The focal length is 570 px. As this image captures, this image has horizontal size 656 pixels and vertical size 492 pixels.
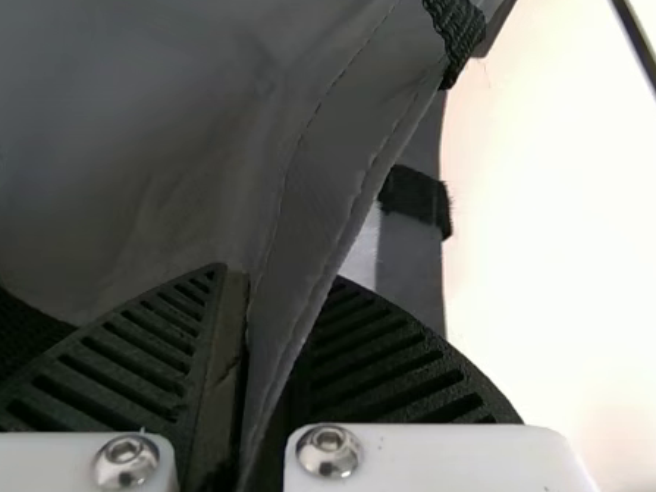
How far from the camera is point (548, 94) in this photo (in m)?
0.44

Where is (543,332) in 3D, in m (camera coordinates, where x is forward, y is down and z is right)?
(0.392, 0.058, 0.145)

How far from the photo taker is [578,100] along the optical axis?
0.45m

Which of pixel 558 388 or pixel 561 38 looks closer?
pixel 558 388

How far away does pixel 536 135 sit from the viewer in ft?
1.40

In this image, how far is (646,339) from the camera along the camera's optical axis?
41.5 cm

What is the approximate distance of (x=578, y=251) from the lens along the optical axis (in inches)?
16.35

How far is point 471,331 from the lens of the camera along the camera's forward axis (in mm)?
377

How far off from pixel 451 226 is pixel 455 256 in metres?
0.02

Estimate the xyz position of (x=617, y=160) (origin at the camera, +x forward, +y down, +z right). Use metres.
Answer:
(0.443, -0.065, 0.220)

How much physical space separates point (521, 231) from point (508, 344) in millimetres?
80

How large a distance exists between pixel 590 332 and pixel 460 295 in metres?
0.10

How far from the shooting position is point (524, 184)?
0.41m

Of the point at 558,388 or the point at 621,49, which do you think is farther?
the point at 621,49

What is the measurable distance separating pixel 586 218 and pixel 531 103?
0.307 ft

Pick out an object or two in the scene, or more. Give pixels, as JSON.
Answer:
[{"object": "gray bag", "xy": [126, 107]}]

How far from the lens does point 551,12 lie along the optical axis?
45.4 centimetres
